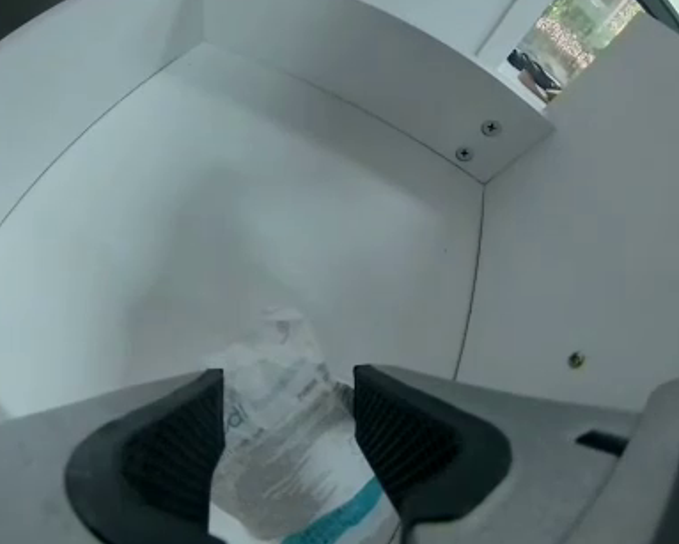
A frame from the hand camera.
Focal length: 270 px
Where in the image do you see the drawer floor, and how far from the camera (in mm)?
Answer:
(160, 250), 120 millimetres
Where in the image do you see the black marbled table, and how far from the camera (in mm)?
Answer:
Not in frame
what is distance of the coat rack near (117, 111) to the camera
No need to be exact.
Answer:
Not in view
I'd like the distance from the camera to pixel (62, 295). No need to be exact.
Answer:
95 millimetres
